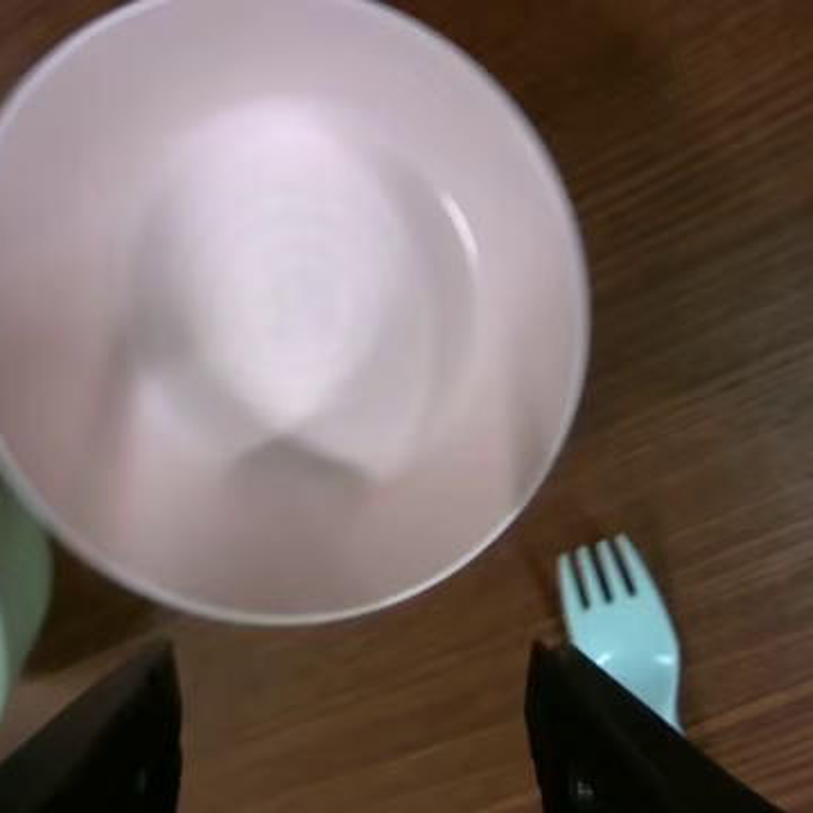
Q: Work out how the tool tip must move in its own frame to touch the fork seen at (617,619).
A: Right 6.4 centimetres, then down 6.0 centimetres, then forward 8.0 centimetres.
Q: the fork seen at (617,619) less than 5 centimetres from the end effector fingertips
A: No.
